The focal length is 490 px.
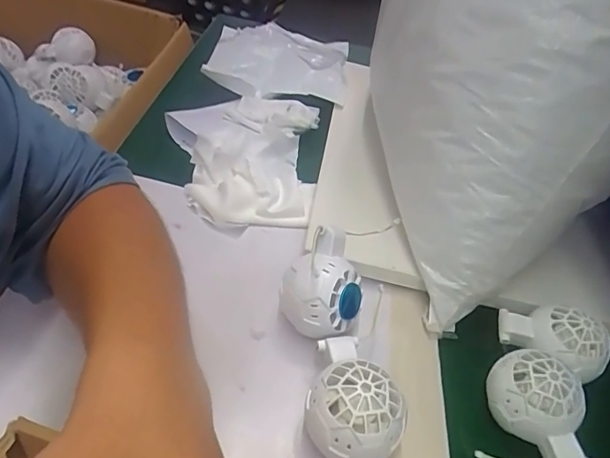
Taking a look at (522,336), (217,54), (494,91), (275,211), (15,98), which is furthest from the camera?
(217,54)

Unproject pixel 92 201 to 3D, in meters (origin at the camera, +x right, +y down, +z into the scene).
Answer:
(-0.129, -0.017, 0.300)

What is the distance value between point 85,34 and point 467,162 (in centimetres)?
66.7

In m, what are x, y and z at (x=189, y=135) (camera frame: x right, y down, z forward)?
(-0.127, -0.102, 0.542)

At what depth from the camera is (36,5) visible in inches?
29.91

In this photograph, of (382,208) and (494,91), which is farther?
(382,208)

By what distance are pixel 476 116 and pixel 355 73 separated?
0.310m

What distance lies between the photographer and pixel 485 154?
14.32 inches

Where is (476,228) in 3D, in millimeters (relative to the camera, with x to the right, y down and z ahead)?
(132, 0, 380)

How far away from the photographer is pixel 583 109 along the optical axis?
0.342 metres

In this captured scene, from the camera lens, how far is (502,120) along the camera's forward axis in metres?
0.353

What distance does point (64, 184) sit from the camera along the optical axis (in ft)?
1.004

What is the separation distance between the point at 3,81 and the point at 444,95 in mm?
298

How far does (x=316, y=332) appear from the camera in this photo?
35.9cm

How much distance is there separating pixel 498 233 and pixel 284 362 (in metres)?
0.189

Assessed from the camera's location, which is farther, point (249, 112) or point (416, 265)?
point (249, 112)

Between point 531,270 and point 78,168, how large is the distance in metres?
0.367

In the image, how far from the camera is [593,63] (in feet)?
1.112

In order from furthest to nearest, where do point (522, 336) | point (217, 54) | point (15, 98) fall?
point (217, 54)
point (522, 336)
point (15, 98)

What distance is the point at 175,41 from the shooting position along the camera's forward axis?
29.36 inches

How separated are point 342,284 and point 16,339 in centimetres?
23.1

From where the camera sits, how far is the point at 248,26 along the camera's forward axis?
0.722 m
